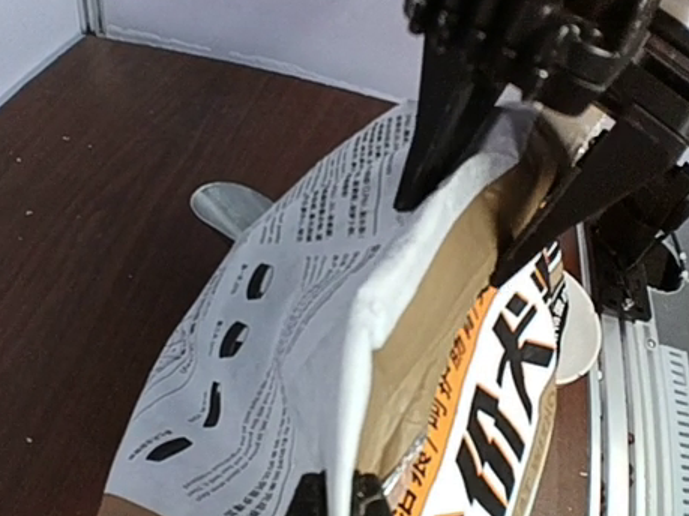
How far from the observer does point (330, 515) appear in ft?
0.26

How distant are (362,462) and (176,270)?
35.1 centimetres

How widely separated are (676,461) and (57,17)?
0.91 meters

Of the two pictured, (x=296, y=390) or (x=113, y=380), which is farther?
(x=113, y=380)

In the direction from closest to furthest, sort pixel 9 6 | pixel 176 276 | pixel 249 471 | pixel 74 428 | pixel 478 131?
1. pixel 249 471
2. pixel 478 131
3. pixel 74 428
4. pixel 176 276
5. pixel 9 6

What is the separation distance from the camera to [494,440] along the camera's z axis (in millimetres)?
155

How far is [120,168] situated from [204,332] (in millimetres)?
341

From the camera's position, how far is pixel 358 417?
0.302ft

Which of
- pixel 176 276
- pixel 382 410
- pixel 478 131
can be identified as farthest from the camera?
pixel 176 276

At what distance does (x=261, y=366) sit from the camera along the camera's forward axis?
0.17 meters

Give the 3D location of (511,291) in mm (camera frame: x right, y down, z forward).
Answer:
(63, 13, 183)

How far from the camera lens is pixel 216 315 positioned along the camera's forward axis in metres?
0.20

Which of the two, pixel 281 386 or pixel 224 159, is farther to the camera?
pixel 224 159

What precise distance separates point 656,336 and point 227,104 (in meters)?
0.54

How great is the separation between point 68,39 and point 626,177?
0.77 metres

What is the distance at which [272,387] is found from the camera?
15.3cm

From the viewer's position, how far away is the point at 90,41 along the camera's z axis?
620 millimetres

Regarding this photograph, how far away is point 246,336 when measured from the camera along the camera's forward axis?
0.609 ft

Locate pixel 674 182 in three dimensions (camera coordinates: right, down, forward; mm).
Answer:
(300, -65, 389)

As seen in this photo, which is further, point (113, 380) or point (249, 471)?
point (113, 380)

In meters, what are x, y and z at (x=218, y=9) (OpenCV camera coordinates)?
(-0.175, -0.345, 0.630)

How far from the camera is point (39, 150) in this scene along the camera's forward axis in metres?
0.47

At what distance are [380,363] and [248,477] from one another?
5.5 cm
